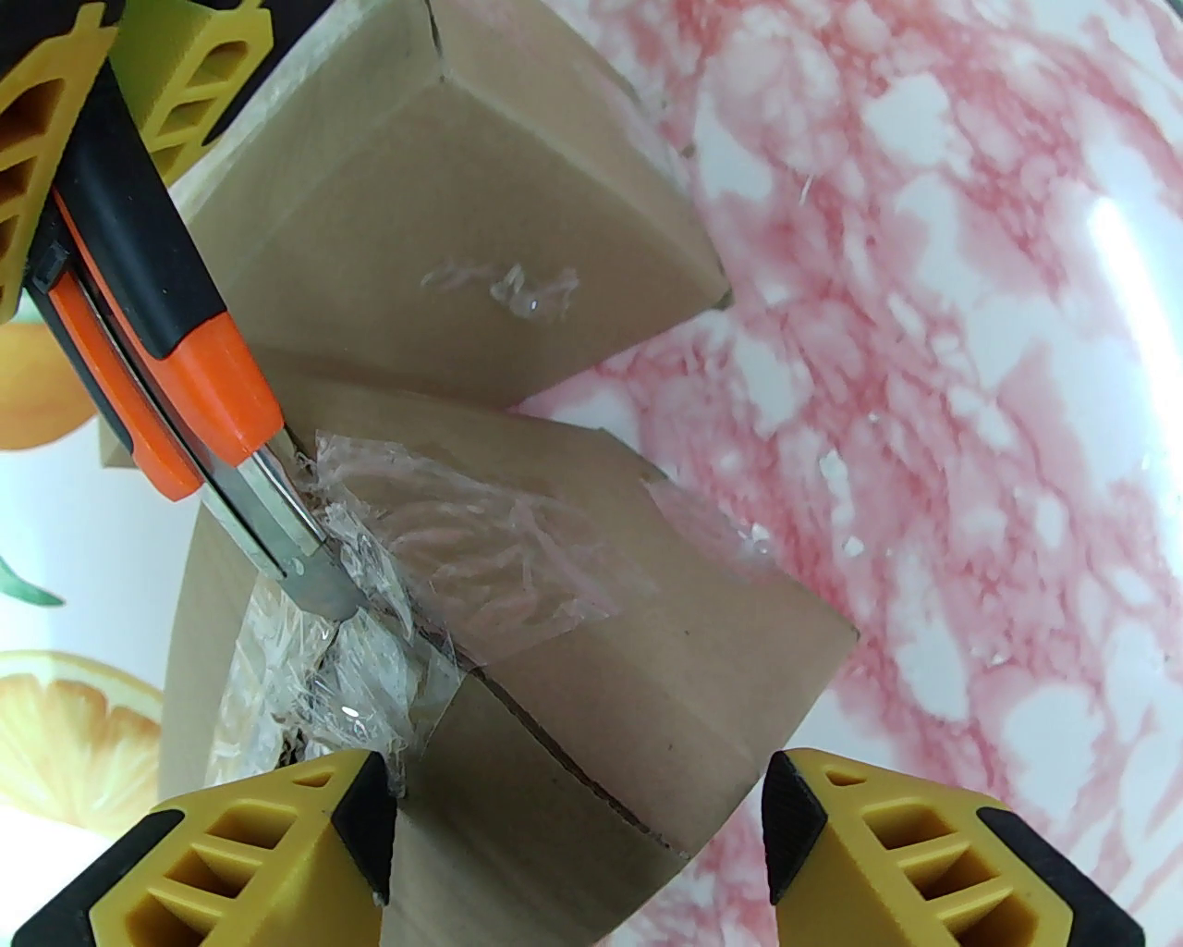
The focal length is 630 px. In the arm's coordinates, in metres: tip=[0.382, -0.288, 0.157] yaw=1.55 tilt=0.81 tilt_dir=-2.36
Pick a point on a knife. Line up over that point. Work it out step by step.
Knife: at (176, 371)
Where the gripper would land: (544, 764)
Offset right in the picture ≈ -0.025 m
Offset up in the picture ≈ 0.058 m
Picture right, in the arm's axes = (cos(yaw), sin(yaw)) = (cos(1.55), sin(1.55)) = (0.021, 1.000)
Picture up, in the arm's axes = (-sin(yaw), cos(yaw)) = (-1.000, 0.021)
Move = offset right × picture right + offset up × picture up = -0.025 × (0.021, 1.000) + 0.058 × (-1.000, 0.021) = (-0.059, -0.024) m
Target = tip + move = (0.382, -0.288) + (-0.059, -0.024) = (0.323, -0.312) m
Length of the move = √((-0.059)² + (-0.024)²) = 0.064 m
Lined up to begin with (within 0.02 m)? 0.064 ≥ 0.02, so no
